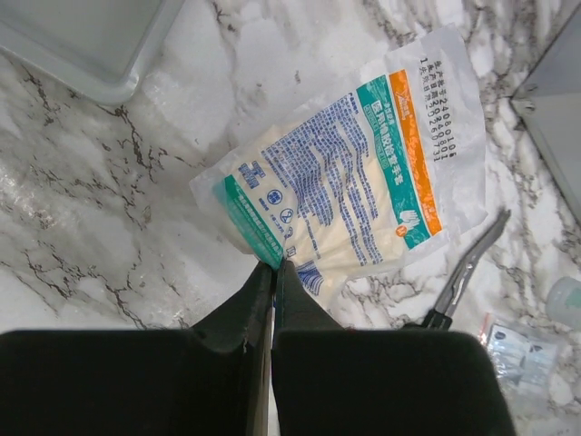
In the real scene, the spot at pixel (482, 19) and the spot at pixel (521, 25) are separated by 3.9 cm, point to point.
The camera sees the spot at pixel (204, 330) at a depth of 7.7 cm.
The distance separating the spot at pixel (357, 60) and the spot at pixel (407, 380) is roughly 20.5 cm.
The spot at pixel (326, 417) has a depth from the camera of 2.9 cm.
Of the spot at pixel (521, 25) and the spot at pixel (357, 60), the more distant from the viewpoint is the spot at pixel (521, 25).
The camera is separated from the spot at pixel (176, 324) by 19.3 cm.
The spot at pixel (482, 19) has a depth from the camera of 23.4 cm.
